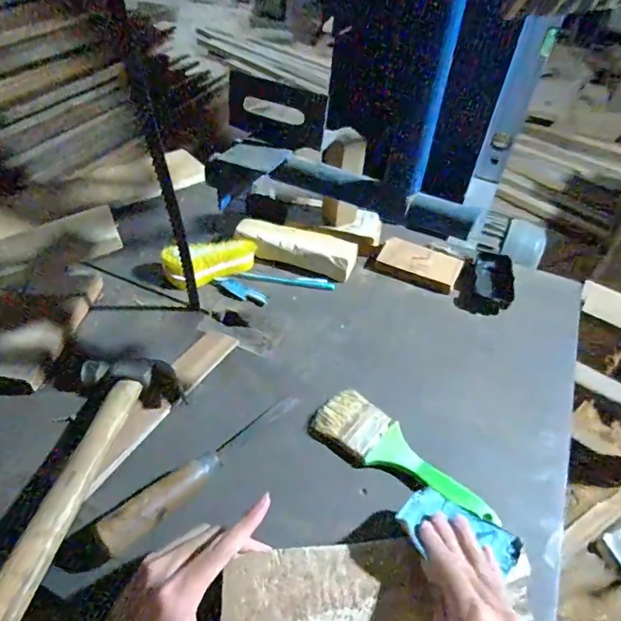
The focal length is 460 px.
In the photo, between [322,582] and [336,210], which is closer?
[322,582]

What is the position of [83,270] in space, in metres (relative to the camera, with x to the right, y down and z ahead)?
(-0.296, -0.052, 0.604)

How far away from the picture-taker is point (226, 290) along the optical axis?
0.634m

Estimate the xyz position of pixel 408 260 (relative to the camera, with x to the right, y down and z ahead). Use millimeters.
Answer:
(144, -74, 681)

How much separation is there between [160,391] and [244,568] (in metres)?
0.206

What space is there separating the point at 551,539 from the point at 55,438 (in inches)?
19.34

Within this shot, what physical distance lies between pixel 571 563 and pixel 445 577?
105.5 cm

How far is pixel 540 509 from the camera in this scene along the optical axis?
0.455 meters

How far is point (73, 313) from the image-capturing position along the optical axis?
1.834 feet

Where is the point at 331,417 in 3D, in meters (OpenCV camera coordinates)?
(0.022, 0.114, 0.492)

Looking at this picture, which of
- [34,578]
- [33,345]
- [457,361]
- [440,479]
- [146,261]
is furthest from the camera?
[146,261]

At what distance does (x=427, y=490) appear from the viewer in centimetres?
42.6

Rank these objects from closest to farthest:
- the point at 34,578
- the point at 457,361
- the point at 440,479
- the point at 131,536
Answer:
the point at 34,578 < the point at 131,536 < the point at 440,479 < the point at 457,361

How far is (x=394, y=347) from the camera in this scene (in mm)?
603

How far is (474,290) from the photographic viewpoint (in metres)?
0.664

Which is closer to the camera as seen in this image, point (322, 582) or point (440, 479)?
point (322, 582)

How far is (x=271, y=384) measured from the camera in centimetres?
52.7

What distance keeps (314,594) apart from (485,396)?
0.314 meters

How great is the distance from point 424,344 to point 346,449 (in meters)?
0.203

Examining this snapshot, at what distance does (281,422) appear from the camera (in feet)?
1.623

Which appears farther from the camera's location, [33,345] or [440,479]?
[33,345]

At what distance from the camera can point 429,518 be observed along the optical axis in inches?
15.57

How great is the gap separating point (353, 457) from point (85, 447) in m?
0.254
